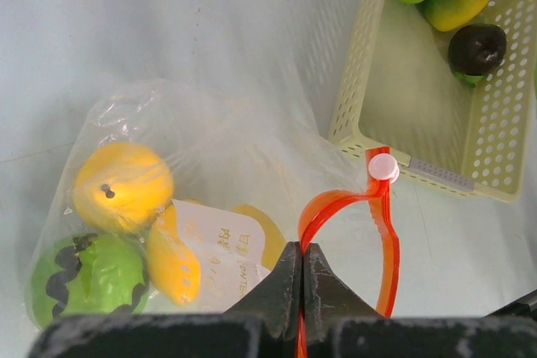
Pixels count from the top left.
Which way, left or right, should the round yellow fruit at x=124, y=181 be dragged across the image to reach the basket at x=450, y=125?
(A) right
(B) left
(A)
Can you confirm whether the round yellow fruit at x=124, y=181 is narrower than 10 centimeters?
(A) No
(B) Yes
(B)
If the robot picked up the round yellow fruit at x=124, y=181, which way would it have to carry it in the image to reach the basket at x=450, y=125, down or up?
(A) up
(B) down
(A)
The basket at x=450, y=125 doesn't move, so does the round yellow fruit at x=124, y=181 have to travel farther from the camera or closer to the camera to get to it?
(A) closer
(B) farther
(B)
